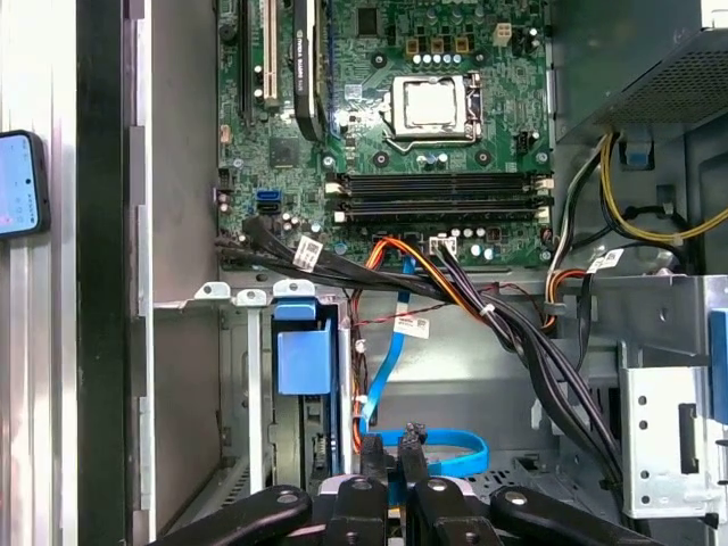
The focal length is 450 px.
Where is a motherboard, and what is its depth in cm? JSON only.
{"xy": [378, 118], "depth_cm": 33.0}
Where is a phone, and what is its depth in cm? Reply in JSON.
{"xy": [24, 181], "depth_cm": 33.4}
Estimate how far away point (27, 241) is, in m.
0.35
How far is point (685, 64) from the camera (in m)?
0.22
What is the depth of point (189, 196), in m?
0.28
